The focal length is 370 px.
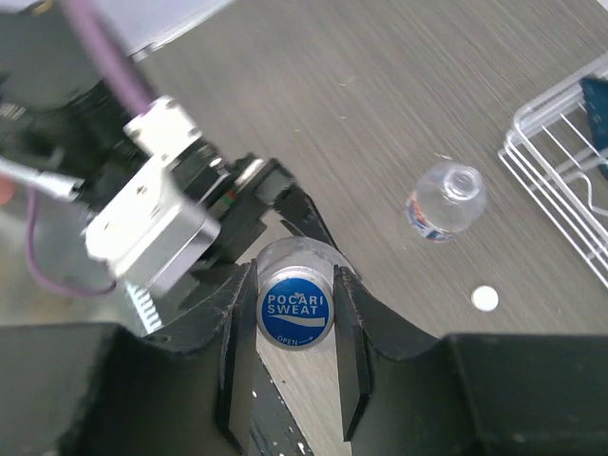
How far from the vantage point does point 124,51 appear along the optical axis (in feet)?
0.58

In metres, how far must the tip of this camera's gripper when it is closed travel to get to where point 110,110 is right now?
0.12

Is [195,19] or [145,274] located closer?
[145,274]

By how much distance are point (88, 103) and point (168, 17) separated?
602 millimetres

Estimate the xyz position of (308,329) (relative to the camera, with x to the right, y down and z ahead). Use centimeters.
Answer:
(0.1, 3.5, 12.9)

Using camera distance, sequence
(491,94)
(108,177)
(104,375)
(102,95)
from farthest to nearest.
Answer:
(491,94) → (108,177) → (102,95) → (104,375)

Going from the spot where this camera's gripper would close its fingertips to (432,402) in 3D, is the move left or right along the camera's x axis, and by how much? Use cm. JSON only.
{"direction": "right", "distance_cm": 1.8}

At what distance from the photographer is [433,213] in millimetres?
379

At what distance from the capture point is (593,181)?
1.620 ft

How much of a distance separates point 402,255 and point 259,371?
0.26 meters

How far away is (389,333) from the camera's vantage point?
0.08m

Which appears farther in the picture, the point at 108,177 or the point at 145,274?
the point at 108,177

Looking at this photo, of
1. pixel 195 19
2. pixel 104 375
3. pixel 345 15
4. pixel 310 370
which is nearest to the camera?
pixel 104 375

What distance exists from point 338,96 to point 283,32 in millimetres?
150

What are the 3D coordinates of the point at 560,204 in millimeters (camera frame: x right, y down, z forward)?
(345, -31, 497)

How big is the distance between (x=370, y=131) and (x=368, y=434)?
20.67 inches

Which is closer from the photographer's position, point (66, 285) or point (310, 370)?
point (310, 370)

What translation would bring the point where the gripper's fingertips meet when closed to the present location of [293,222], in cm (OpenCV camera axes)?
(-0.5, -2.1, 7.4)

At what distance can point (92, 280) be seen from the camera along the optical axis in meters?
0.57

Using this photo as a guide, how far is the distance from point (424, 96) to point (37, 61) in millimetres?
508

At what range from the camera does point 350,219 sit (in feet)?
1.76

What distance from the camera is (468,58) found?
1.837 feet

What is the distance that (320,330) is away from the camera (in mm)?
129

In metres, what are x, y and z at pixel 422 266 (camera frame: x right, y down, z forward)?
(0.161, 0.054, 0.512)

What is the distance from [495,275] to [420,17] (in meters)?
0.41

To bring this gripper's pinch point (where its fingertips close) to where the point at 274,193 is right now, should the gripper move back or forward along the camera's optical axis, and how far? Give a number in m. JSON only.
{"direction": "forward", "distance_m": 0.050}

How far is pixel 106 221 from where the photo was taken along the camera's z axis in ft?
0.49
